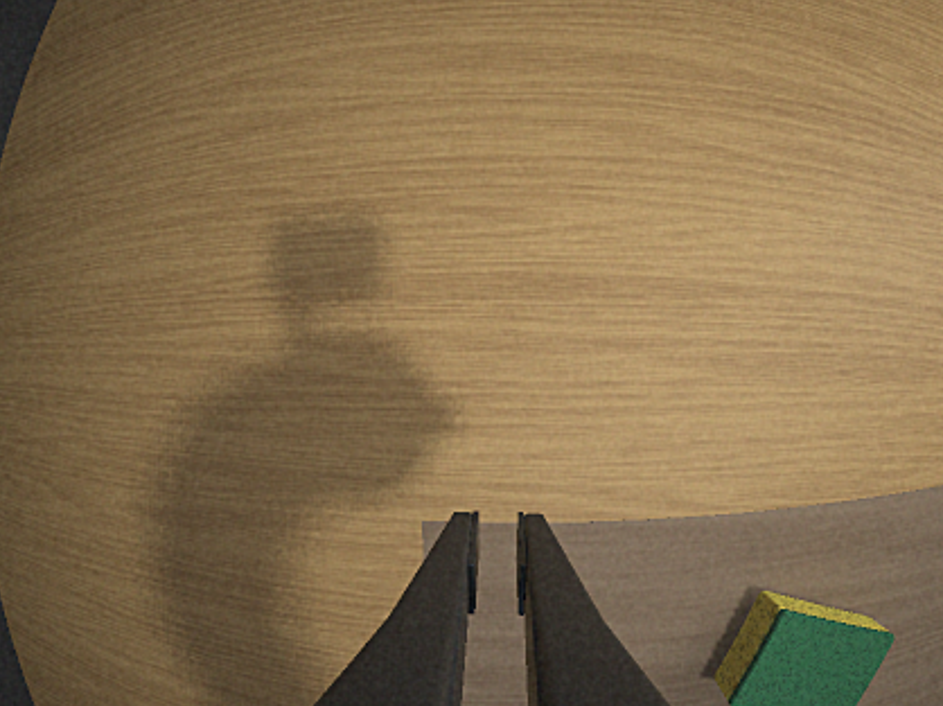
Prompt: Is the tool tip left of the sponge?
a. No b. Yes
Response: b.

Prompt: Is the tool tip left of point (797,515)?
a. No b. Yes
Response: b.

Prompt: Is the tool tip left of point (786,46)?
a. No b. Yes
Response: b.

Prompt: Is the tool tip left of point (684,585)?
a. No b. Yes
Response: b.

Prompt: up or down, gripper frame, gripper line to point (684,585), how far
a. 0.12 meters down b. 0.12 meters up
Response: a.

